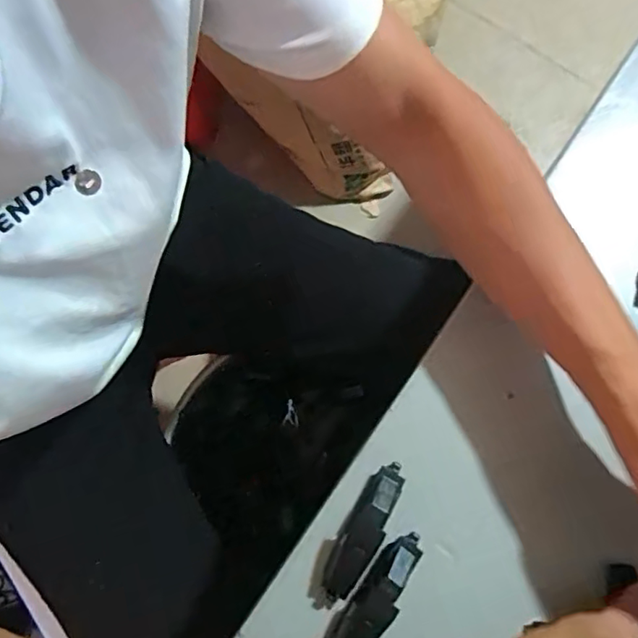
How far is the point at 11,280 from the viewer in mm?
265

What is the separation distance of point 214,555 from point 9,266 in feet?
1.065

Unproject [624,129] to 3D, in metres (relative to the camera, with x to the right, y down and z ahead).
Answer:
(0.229, -0.143, 0.443)

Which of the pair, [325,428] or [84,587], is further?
[325,428]

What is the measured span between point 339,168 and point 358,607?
28.73 inches

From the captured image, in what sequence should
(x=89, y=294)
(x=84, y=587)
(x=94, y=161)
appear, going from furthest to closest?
1. (x=84, y=587)
2. (x=89, y=294)
3. (x=94, y=161)

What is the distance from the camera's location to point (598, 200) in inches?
17.49

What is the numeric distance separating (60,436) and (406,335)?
0.315 meters

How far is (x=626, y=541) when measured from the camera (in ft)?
1.144

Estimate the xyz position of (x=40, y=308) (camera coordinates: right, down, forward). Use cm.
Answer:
(-14.0, -0.5, 28.2)

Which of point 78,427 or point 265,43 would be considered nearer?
point 265,43

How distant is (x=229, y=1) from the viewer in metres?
0.259

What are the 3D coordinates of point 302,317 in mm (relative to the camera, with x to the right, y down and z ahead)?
(-17, -1, 570)

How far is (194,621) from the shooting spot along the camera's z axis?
44.9 cm

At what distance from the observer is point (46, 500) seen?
446 millimetres

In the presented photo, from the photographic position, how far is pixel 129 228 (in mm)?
290

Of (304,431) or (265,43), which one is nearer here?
(265,43)

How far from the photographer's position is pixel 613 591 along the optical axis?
336 mm

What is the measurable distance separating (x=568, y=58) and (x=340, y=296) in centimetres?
112.3

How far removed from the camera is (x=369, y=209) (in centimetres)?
100.9

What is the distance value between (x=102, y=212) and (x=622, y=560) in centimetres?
34.9

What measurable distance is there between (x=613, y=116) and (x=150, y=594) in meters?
0.508

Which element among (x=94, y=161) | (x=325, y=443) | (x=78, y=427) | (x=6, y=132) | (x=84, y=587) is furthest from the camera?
(x=325, y=443)
